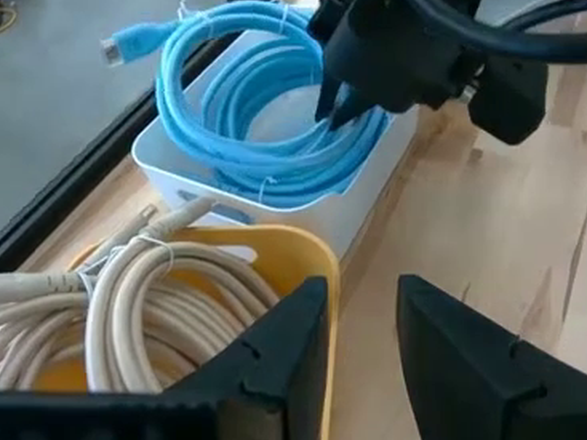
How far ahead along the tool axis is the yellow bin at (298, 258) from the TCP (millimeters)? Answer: 149 mm
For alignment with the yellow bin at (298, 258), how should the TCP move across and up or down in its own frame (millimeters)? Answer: left: 16 mm, down: 64 mm
